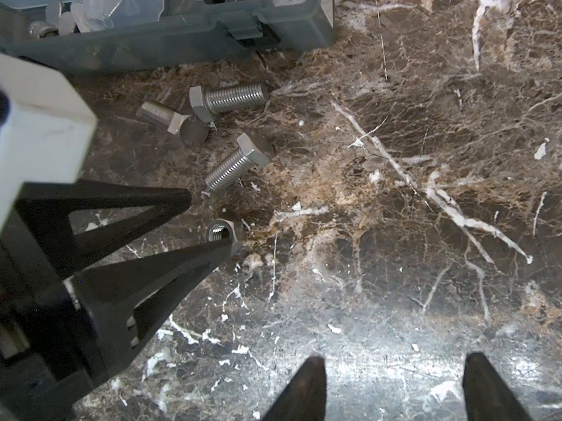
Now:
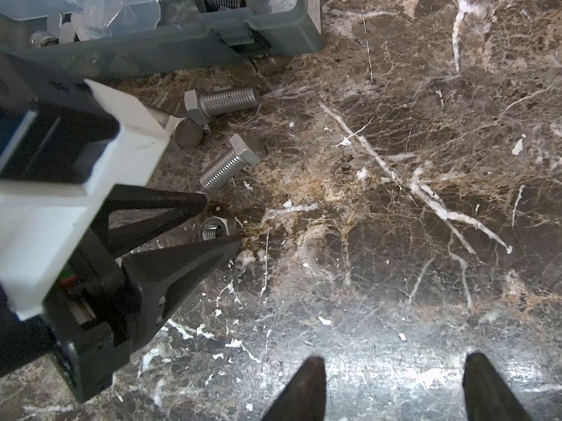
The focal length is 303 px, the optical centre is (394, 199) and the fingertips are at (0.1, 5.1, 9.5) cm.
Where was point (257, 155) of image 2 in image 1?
[265, 155]
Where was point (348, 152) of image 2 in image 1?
[360, 153]
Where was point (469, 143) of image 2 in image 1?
[488, 147]
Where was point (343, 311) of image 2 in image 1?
[353, 319]
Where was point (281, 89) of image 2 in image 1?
[290, 86]
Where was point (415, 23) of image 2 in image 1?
[432, 17]
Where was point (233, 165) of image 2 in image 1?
[239, 166]
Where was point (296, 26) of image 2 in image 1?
[308, 20]
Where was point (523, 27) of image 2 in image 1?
[549, 23]
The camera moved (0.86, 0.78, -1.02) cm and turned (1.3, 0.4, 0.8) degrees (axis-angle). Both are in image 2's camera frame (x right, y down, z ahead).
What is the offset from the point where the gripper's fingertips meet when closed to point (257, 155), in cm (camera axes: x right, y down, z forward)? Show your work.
Same point in image 1: (265, 155)
Lens distortion: small, but non-square pixels can throw off triangulation
Estimated depth ≈ 22.2 cm
Right of the camera ≈ -10.1 cm
Down from the camera ≈ -3.0 cm
From the fingertips = (right, down, depth) − fingertips = (-10.1, -3.0, 22.2) − (0.1, 5.1, 9.5) = (-10.2, -8.1, 12.7) cm
Between the fingers? no
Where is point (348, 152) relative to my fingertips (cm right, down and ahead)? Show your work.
Same point in image 1: (360, 153)
Lens distortion: small
Without the rotation = (360, 153) rotated by (-1.3, -0.4, -0.8) degrees = (357, 160)
Shift in x = 357 − 348 = 9 px, too small to triangulate
Estimated depth ≈ 23.0 cm
Right of the camera ≈ -3.5 cm
Down from the camera ≈ -3.3 cm
From the fingertips = (right, down, depth) − fingertips = (-3.5, -3.3, 23.0) − (0.1, 5.1, 9.5) = (-3.6, -8.4, 13.5) cm
Between the fingers? no
